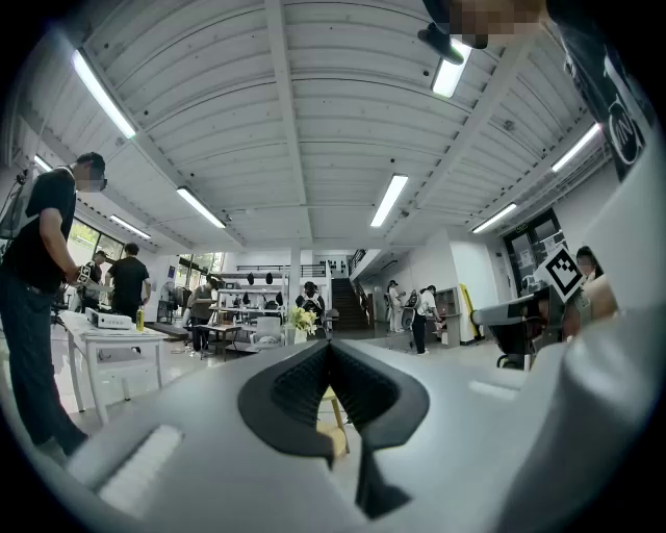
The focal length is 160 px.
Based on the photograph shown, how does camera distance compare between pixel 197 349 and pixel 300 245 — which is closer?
pixel 197 349

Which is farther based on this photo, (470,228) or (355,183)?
(470,228)

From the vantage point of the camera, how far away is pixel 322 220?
11.617ft

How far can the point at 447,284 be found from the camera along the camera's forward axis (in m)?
3.424

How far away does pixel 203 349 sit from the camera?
2635 mm

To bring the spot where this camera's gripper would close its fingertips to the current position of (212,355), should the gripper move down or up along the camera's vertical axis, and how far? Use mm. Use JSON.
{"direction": "down", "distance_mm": 1930}

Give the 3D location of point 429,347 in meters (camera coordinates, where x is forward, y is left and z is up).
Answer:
(3.173, -2.432, -2.034)

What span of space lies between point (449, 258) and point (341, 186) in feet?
10.487

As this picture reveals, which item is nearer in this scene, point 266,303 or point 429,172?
point 429,172

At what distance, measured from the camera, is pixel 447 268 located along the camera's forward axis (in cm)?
345.5

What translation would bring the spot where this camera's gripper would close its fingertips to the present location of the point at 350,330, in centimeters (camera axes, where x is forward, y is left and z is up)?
(472.4, -67.1, -211.9)

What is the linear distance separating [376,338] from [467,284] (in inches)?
105.63

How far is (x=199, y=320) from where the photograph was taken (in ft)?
8.561

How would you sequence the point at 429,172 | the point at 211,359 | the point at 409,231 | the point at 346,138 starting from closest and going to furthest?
1. the point at 346,138
2. the point at 429,172
3. the point at 211,359
4. the point at 409,231

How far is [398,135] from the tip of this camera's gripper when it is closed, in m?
2.406

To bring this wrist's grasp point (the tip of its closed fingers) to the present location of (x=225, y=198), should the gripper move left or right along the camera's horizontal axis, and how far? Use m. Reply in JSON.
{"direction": "left", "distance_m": 1.978}

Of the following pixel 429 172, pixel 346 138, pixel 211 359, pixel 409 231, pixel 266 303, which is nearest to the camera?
pixel 346 138

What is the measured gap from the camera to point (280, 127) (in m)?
1.473

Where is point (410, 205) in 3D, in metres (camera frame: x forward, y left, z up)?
(2.876, -1.653, 1.186)

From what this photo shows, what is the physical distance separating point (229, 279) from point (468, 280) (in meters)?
5.969

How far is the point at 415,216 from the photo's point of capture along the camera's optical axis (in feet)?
10.811

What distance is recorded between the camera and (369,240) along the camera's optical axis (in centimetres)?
445.0

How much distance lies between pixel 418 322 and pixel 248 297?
3.867 metres

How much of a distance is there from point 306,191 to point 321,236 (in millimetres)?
1832

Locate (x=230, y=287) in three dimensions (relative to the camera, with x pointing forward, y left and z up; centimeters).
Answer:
(344.6, 241.1, -59.0)

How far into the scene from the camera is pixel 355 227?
12.765ft

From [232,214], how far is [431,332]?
19.142 ft
